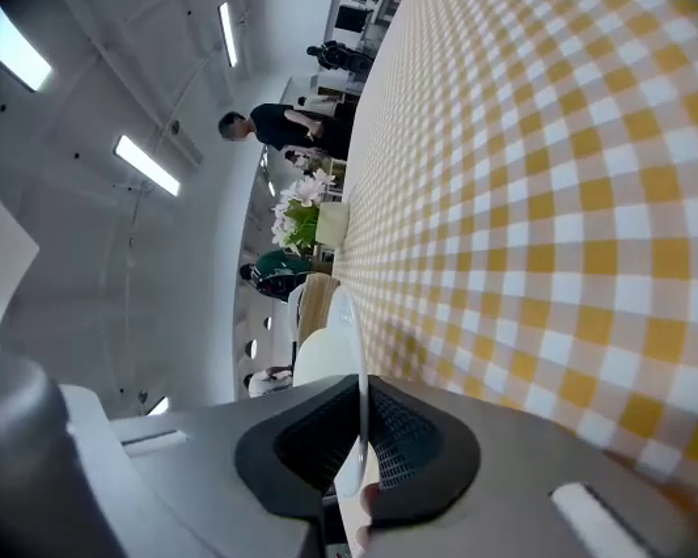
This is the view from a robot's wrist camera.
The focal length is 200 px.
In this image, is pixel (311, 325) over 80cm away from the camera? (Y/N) N.
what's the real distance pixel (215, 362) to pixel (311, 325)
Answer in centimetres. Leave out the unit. 384.6
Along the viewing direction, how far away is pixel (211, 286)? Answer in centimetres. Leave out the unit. 315.9
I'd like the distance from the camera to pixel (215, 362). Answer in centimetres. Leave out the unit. 313.9
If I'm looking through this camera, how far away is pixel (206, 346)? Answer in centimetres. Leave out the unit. 310.7
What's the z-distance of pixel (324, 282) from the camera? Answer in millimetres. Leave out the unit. 476
